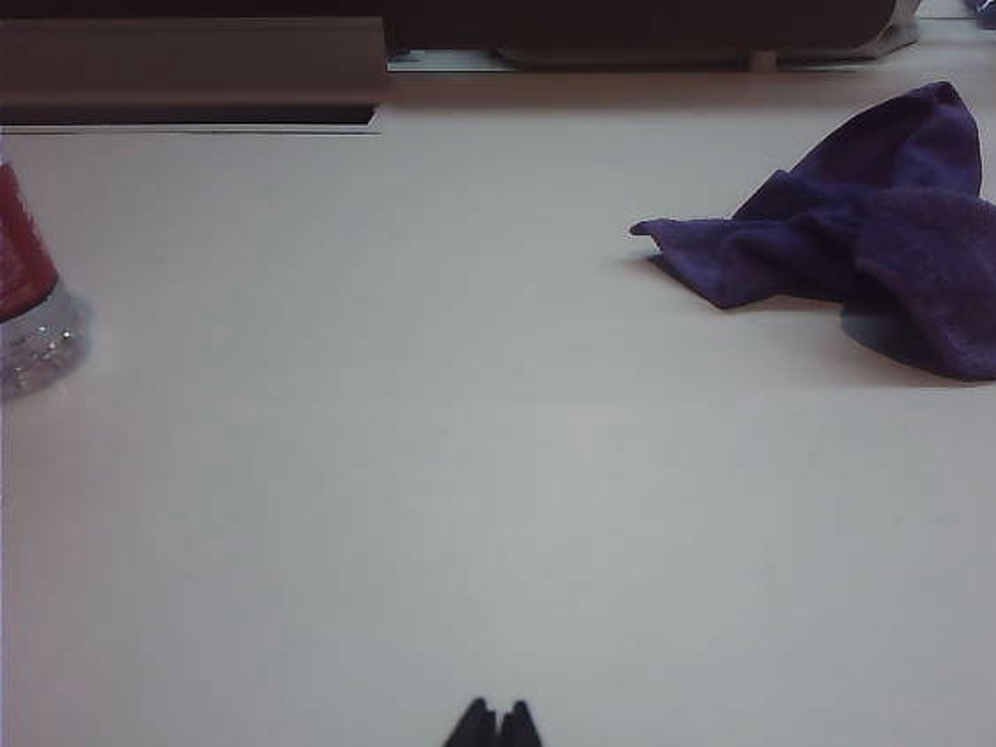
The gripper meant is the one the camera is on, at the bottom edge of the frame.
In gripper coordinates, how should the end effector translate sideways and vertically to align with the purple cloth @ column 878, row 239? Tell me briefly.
The gripper should go 13.5 centimeters right and 3.4 centimeters down.
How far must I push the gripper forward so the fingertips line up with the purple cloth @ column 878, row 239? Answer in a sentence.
In the gripper's forward direction, the gap from the tips to the purple cloth @ column 878, row 239 measures 28.2 centimeters.
